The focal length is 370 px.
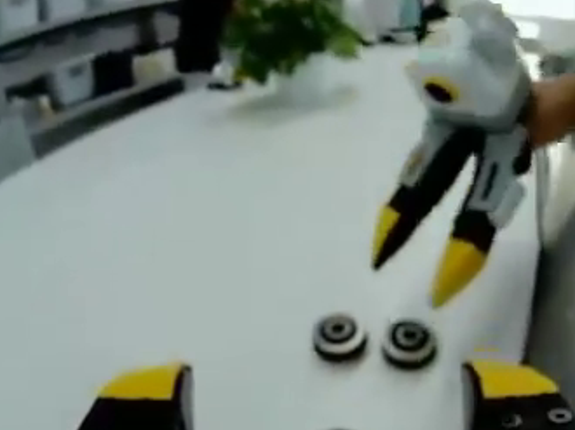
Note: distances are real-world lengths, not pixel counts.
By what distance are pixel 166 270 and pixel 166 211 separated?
149mm

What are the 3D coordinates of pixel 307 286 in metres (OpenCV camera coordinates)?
(0.019, 0.071, 0.361)

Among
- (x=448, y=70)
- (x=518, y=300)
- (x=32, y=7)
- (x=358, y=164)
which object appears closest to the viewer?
(x=448, y=70)

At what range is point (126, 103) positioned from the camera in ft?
8.416

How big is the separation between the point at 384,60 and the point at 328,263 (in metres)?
1.300

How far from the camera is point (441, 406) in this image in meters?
0.226

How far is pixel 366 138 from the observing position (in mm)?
670

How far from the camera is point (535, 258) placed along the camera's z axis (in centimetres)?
32.9

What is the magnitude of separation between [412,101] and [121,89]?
6.468 feet

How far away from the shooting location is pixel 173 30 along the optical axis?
2.730m

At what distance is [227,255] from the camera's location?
16.73 inches

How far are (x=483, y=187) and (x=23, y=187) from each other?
957 mm

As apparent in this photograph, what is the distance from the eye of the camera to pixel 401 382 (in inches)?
9.88

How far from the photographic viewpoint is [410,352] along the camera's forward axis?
0.254 m

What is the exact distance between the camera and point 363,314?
0.318 meters

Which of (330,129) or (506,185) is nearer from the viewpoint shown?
(506,185)

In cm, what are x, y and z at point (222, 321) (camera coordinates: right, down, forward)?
(-6.2, 10.0, 33.7)

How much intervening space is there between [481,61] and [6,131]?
4.165ft

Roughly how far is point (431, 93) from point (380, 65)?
4.135ft

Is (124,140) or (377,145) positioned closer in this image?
(377,145)

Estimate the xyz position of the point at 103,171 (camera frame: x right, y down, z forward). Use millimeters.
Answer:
(-403, -90, 738)

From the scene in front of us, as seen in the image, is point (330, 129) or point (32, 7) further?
point (32, 7)

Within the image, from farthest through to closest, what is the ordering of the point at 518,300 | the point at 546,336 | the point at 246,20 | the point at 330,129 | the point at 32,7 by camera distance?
1. the point at 32,7
2. the point at 246,20
3. the point at 330,129
4. the point at 518,300
5. the point at 546,336
